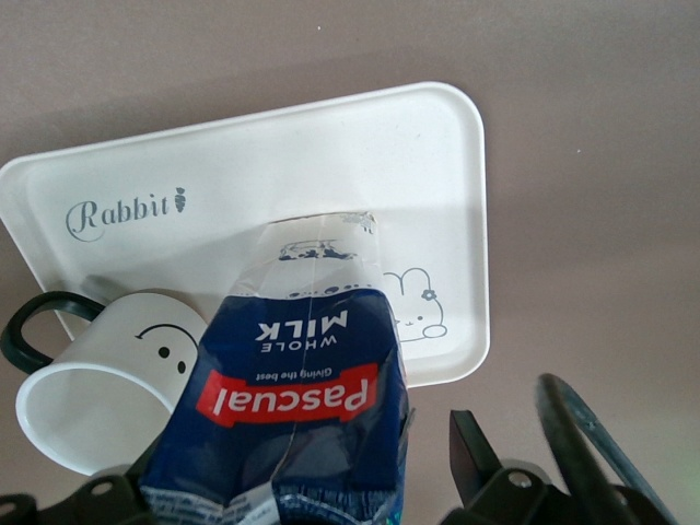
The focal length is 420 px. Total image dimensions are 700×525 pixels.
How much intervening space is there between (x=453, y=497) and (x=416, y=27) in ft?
1.350

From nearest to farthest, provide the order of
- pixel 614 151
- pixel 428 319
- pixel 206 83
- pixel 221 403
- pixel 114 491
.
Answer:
pixel 114 491 → pixel 221 403 → pixel 206 83 → pixel 614 151 → pixel 428 319

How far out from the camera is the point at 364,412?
0.116 metres

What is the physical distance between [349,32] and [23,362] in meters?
0.262

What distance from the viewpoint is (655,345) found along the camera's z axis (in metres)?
0.335

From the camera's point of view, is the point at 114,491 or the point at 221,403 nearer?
the point at 114,491

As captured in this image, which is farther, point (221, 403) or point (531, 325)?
point (531, 325)

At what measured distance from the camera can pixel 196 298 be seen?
0.306m

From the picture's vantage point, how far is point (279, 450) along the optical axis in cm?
10.9

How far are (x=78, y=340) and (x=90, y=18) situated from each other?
184 mm

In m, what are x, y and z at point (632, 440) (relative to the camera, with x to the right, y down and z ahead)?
(0.257, 0.161, 0.384)

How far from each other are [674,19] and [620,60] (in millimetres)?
31

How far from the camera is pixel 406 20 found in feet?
0.763

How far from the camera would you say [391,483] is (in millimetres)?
98

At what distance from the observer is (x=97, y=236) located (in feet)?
0.929

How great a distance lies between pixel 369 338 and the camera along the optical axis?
5.64 inches

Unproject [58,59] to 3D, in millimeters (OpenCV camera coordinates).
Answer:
(-168, -117, 240)

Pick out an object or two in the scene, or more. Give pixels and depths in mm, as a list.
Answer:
- cream rectangular tray (438, 141): 258 mm
- small dark-blue carton (286, 409): 121 mm
